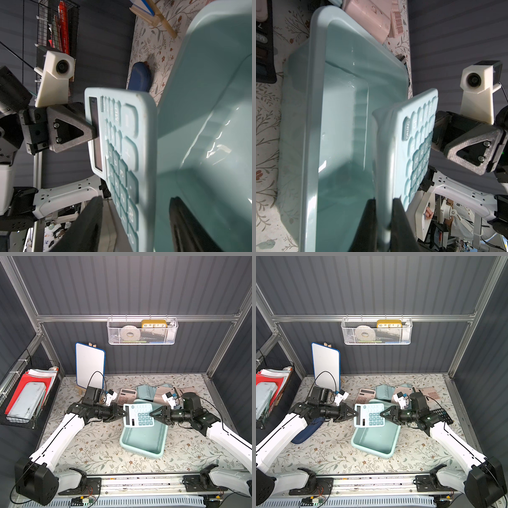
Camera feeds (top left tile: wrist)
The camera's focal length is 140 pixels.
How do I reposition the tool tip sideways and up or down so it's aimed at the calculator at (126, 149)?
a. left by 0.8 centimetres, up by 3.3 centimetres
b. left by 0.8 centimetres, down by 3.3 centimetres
a. left by 0.8 centimetres, up by 3.3 centimetres
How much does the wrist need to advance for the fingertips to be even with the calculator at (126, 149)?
1.3 centimetres.
